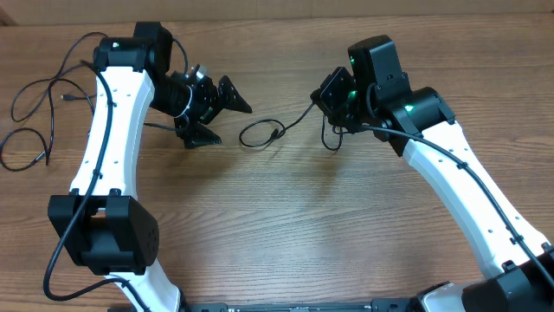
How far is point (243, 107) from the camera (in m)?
0.69
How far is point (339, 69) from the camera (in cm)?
63.9
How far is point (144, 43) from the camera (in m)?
0.53
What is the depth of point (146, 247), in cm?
48.7
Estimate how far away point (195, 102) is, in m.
0.65
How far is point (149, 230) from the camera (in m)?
0.50
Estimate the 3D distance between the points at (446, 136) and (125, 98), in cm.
39.8
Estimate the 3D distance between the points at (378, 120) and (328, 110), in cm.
15.5
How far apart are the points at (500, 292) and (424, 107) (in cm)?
22.5
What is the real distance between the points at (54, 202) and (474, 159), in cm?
47.9
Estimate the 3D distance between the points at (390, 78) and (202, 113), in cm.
30.4
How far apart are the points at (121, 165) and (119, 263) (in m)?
0.12
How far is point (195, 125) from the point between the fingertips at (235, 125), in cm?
7.4
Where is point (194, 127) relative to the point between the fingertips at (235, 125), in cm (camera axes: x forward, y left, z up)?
0.0, 7.6, -0.5
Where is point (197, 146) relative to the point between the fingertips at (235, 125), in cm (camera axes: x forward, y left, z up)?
-2.5, 6.5, -4.0
